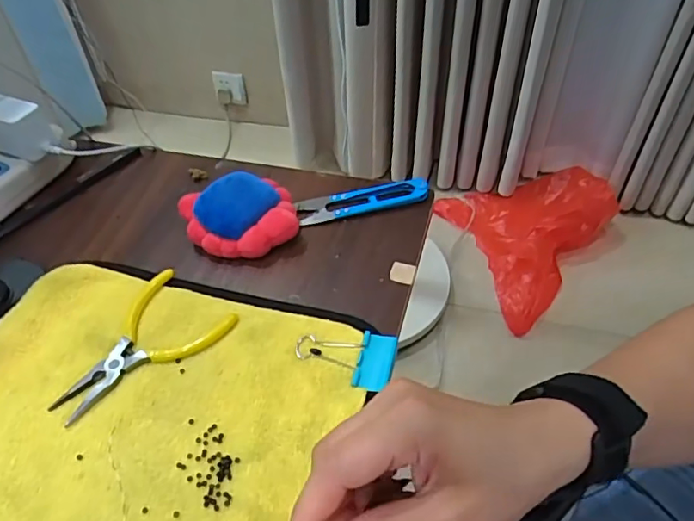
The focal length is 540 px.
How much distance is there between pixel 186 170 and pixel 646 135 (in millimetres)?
941

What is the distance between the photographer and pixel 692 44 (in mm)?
908

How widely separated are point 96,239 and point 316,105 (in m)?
0.87

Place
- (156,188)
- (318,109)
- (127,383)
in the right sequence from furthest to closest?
(318,109), (156,188), (127,383)

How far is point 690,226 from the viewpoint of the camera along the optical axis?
3.805ft

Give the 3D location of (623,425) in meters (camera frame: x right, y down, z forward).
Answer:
(0.135, 0.081, 0.265)

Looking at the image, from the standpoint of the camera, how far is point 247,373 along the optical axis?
0.34 metres

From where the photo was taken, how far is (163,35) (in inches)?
54.99

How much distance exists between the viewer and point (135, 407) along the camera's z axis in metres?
0.32

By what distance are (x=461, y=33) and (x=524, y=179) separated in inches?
14.42

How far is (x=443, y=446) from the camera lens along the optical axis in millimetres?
220

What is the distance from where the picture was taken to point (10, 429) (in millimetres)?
318

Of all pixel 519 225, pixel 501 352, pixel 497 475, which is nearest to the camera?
pixel 497 475

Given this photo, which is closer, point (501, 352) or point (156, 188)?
point (156, 188)

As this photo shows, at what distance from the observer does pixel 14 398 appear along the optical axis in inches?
13.03

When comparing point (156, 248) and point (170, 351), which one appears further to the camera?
point (156, 248)

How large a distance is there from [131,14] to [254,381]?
1.35m

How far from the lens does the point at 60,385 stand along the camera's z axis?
338 millimetres

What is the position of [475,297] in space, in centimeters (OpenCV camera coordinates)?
(25.6, 7.4, 108.2)

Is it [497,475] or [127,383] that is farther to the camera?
[127,383]

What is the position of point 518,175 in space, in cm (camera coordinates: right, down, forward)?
(40.4, -20.1, 127.5)

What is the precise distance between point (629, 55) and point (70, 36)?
50.88 inches

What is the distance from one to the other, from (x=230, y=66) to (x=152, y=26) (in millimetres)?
223
